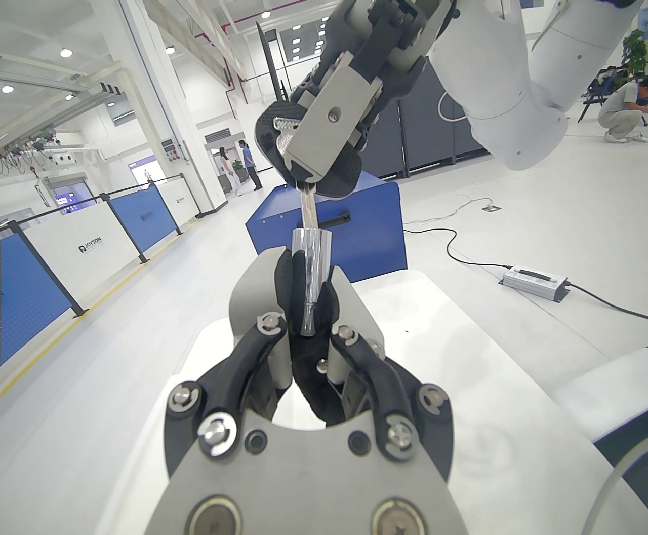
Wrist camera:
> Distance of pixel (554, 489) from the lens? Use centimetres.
That's 20.5 centimetres.
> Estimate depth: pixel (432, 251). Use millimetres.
Depth: 1880 millimetres.
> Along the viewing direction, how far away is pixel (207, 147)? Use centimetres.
Pixel (207, 147) sits about 630.9 centimetres away.
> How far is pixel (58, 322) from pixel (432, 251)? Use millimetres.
About 3940 millimetres apart.
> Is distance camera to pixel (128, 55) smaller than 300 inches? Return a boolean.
true
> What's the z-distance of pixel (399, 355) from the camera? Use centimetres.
Pixel (399, 355) sits about 40.9 centimetres away.
